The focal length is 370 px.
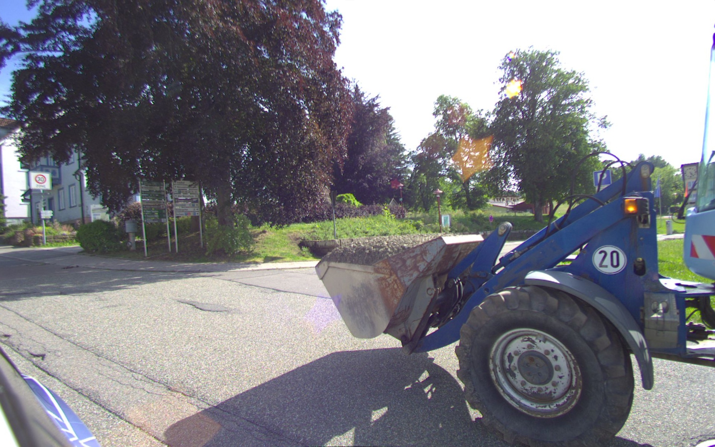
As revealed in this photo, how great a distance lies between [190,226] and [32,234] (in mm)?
8994

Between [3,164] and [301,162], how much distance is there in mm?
36642

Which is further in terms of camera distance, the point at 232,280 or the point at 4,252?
the point at 4,252

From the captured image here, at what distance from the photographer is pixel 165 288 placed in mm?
8296

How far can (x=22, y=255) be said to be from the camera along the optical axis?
1586 centimetres

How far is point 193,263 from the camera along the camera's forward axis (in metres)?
12.7

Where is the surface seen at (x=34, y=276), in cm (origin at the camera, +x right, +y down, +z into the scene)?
(-895, 148, 1046)

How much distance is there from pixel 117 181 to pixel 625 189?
16338 millimetres

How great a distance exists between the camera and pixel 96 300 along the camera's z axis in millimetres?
7131

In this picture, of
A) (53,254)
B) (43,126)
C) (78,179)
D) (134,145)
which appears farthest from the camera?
(78,179)

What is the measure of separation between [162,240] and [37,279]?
7186mm

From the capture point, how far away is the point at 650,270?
2.42 m

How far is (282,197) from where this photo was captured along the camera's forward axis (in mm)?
13513

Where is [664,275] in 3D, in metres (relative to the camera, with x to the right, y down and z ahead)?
(2.00, 0.33, 2.38)

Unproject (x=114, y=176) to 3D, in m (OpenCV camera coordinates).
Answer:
(-9.20, -1.73, 14.40)

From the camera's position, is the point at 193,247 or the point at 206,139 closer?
the point at 206,139

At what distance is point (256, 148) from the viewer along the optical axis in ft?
44.1

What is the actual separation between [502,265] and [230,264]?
11.1 metres

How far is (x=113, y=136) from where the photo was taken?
36.8ft

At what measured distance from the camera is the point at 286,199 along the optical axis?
44.3ft

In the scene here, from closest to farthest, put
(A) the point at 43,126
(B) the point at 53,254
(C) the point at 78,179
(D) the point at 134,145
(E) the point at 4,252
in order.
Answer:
(D) the point at 134,145 < (A) the point at 43,126 < (B) the point at 53,254 < (E) the point at 4,252 < (C) the point at 78,179

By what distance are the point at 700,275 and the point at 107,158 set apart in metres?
15.9

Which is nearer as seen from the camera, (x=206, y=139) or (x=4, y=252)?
(x=206, y=139)
